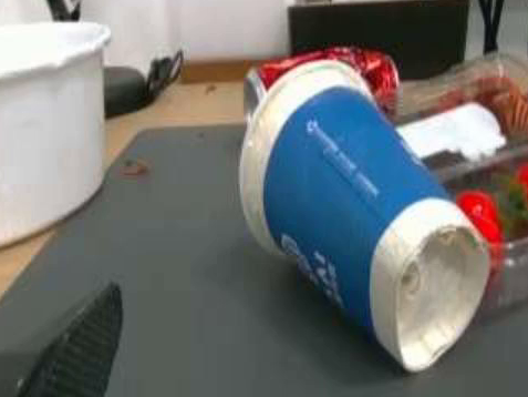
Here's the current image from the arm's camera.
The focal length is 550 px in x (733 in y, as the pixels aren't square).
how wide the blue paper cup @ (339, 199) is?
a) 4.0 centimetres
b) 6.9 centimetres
b
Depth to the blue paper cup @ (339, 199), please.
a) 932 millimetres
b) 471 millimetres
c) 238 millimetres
c
